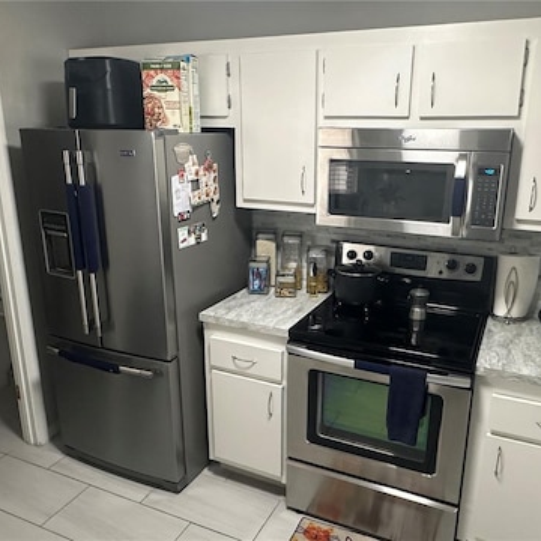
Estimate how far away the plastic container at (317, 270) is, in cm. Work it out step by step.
Edge pixels: (317, 246), (317, 294)
True size ≈ 24.0 cm
Apparent size = 294 - 246 = 48 px
Focal length ≈ 490 px
Depth = focal length * true size / apparent size = 490 * 24.0 / 48 = 245.0 cm
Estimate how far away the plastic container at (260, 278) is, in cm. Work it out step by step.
Edge pixels: (259, 258), (259, 294)
True size ≈ 18.1 cm
Apparent size = 294 - 258 = 36 px
Depth = focal length * true size / apparent size = 490 * 18.1 / 36 = 246.4 cm
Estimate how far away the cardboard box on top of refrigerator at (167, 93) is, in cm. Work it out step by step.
Edge pixels: (179, 55), (179, 132)
True size ≈ 33.5 cm
Apparent size = 132 - 55 = 77 px
Depth = focal length * true size / apparent size = 490 * 33.5 / 77 = 213.2 cm
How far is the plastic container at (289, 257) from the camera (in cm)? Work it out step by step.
Edge pixels: (297, 232), (295, 289)
True size ≈ 29.8 cm
Apparent size = sqrt((297 - 295)^2 + (289 - 232)^2) = 57 px
Depth = focal length * true size / apparent size = 490 * 29.8 / 57 = 256.2 cm
